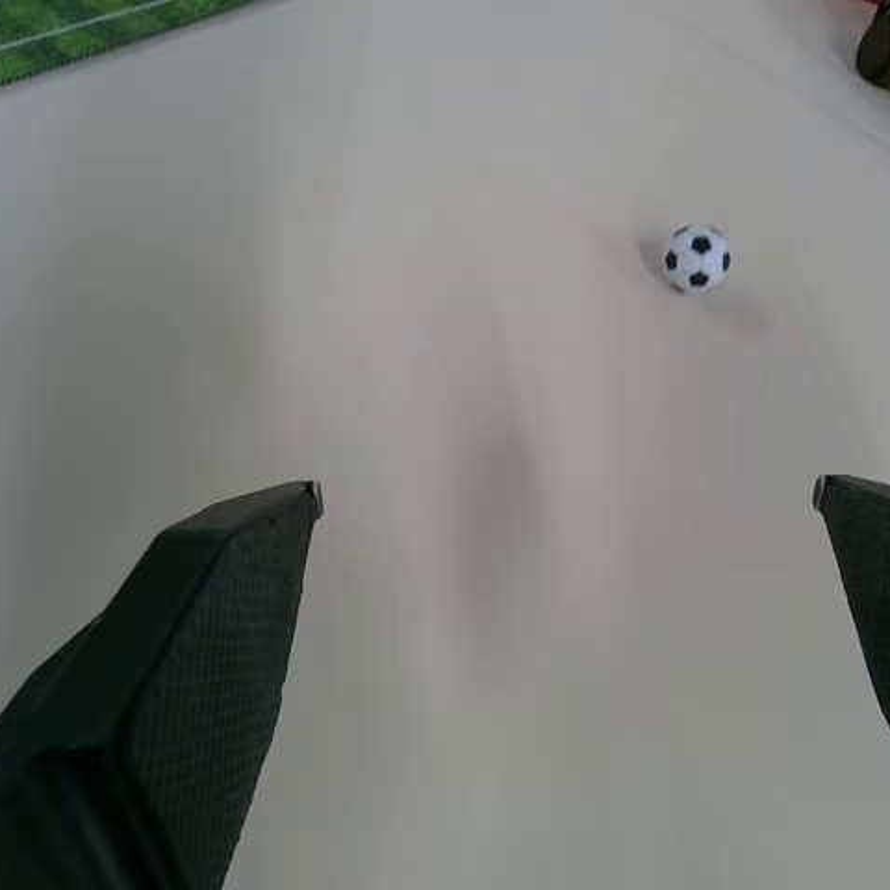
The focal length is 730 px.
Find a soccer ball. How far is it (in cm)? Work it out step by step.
Pixel: (696, 258)
Edges: (664, 259), (729, 259)
Size in the image = 729 − 664 = 65 px
Real size ≈ 2.2 cm
Distance from the camera = focal length × real size / size in the image = 730 × 2.2 / 65 = 24.7 cm
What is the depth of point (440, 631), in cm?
16.6
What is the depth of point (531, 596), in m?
0.18
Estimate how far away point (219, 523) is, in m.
0.08
